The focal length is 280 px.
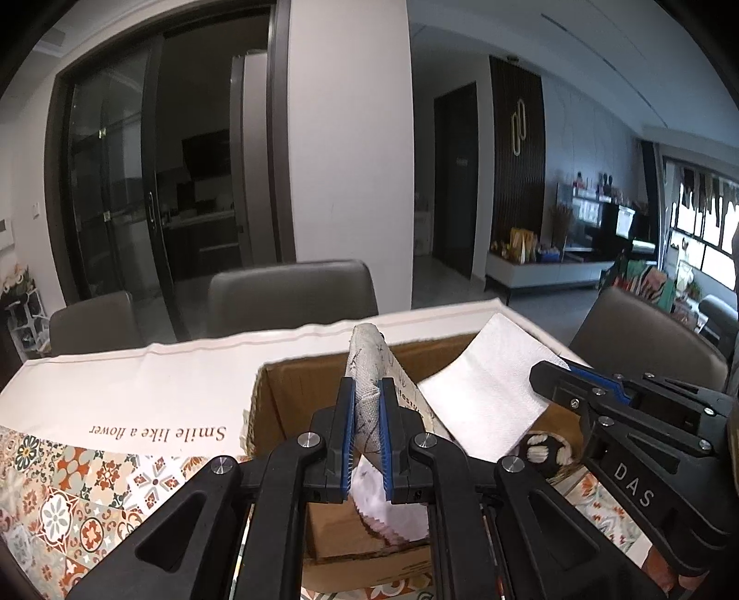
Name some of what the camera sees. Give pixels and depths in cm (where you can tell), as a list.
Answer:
- open cardboard box [295,383]: 21.1 cm
- grey fabric pouch [367,365]: 13.0 cm
- patterned tile cloth [69,489]

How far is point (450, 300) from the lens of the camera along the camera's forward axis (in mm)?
2391

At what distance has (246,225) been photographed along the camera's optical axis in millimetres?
1383

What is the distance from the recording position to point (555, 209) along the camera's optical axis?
2.20 m

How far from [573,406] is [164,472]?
1.308 feet

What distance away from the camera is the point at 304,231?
4.115ft

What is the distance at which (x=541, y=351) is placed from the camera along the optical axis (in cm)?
14.4

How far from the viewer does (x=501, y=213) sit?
224.6 centimetres

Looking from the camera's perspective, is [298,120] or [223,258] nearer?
[298,120]

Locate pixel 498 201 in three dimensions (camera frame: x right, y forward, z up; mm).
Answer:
(1177, 2189, 1003)

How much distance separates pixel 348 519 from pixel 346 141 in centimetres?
131.8

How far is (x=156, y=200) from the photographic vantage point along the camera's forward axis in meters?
1.07

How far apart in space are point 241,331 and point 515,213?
2.56 meters

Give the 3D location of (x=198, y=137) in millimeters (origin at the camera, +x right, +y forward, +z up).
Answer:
(-1955, 2404, 2063)

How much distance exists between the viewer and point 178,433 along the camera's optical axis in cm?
30.1

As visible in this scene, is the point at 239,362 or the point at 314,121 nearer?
the point at 239,362

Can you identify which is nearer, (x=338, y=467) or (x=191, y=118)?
(x=338, y=467)

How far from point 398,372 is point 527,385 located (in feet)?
0.26
